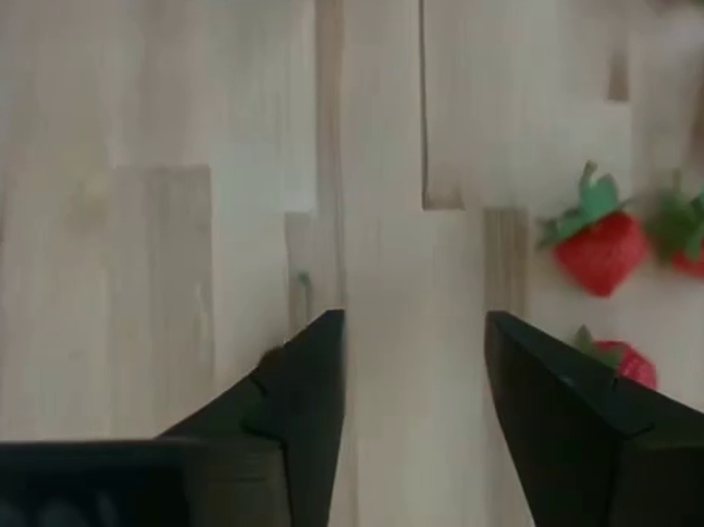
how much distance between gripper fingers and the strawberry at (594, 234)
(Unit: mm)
104 millimetres
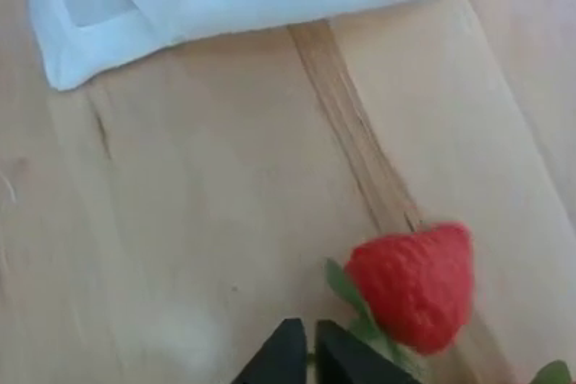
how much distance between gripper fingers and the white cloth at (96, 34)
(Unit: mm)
107 millimetres
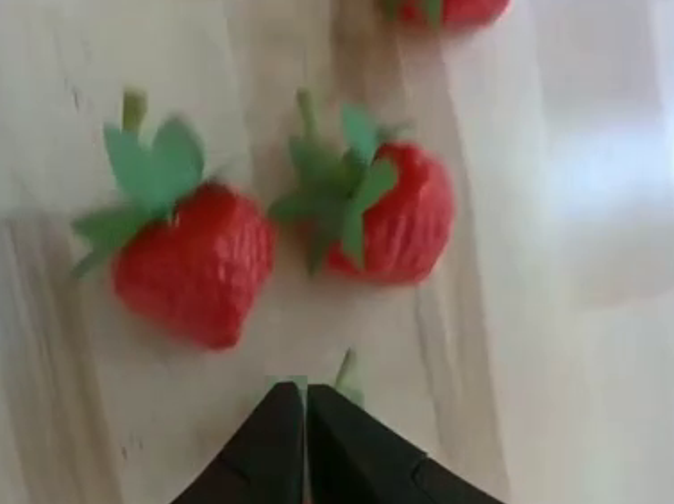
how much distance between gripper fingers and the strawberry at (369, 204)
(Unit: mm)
41 millimetres
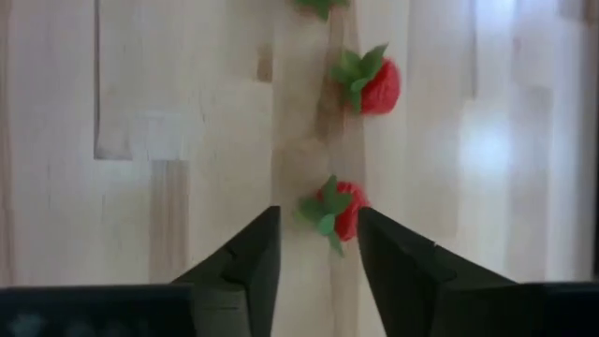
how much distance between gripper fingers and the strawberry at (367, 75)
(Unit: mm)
85 millimetres
